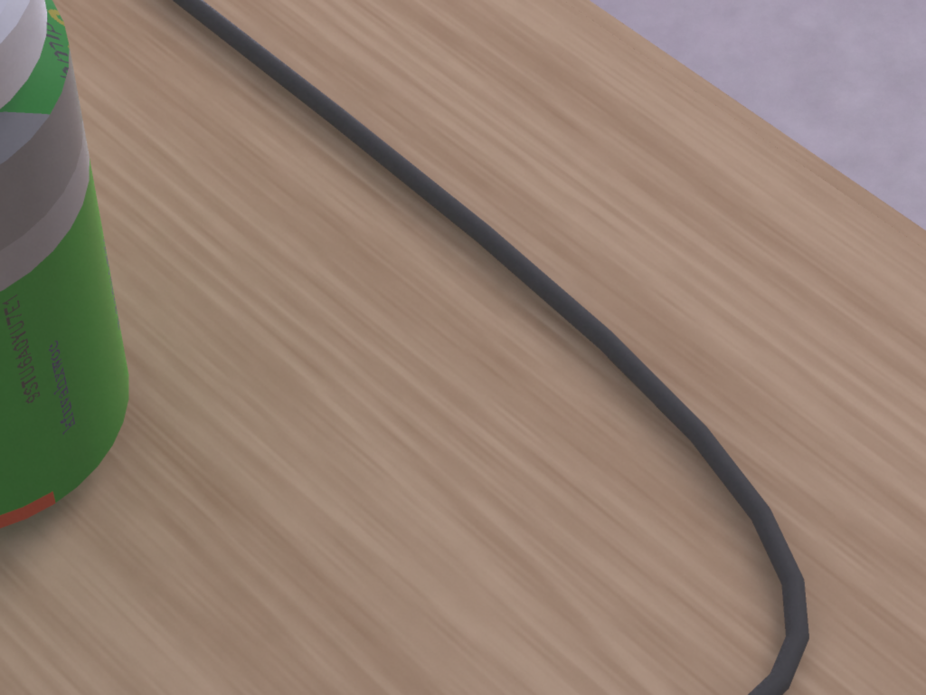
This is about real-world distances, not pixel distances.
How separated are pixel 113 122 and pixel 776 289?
0.453 feet

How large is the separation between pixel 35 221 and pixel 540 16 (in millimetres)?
165

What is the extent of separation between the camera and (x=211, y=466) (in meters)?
0.44

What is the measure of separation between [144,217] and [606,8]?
236.5cm

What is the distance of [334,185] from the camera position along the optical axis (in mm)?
481

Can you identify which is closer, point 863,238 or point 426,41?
point 863,238

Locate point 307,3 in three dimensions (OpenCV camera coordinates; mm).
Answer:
(-33, -73, 515)

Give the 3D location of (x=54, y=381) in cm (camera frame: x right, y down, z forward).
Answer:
(-6.8, 0.6, 40.4)

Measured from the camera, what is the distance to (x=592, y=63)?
50.3 cm

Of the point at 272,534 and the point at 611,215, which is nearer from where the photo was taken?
the point at 272,534

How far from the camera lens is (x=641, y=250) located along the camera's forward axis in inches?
18.49

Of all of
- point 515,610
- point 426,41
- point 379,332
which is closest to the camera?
point 515,610

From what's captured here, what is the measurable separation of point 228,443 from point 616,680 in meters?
0.09

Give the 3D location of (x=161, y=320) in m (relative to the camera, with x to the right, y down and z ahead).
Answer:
(-0.057, -0.005, 0.459)

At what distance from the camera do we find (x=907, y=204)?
2600 millimetres

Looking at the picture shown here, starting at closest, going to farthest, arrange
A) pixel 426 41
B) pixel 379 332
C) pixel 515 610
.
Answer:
pixel 515 610, pixel 379 332, pixel 426 41

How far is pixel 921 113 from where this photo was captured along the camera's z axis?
2.69 meters

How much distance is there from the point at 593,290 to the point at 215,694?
11.1cm

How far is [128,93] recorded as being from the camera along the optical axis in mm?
498

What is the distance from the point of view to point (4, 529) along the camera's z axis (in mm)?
429

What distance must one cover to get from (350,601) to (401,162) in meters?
0.10

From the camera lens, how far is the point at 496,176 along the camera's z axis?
19.00 inches

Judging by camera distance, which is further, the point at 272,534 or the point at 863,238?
the point at 863,238
